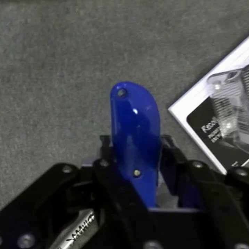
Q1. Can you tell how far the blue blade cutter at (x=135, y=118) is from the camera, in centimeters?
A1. 14.5 cm

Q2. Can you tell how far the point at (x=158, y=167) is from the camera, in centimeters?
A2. 16.5 cm

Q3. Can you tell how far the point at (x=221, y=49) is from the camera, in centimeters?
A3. 34.0 cm

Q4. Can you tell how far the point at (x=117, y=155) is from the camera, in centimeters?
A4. 15.5 cm

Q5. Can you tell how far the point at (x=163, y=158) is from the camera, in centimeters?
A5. 16.0 cm

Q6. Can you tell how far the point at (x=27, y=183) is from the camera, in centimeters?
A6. 30.4 cm

